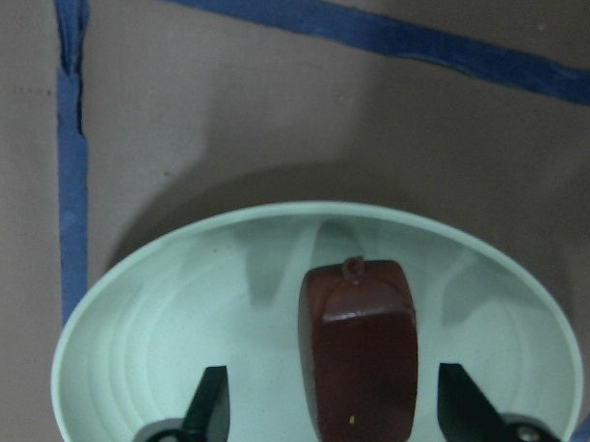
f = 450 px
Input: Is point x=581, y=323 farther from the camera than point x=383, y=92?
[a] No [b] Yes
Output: b
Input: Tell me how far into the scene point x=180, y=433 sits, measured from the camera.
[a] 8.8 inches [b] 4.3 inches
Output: b
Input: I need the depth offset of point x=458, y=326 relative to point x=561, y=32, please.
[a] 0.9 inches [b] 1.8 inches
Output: b
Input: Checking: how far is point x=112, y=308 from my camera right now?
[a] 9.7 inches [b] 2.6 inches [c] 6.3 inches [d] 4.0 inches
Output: c
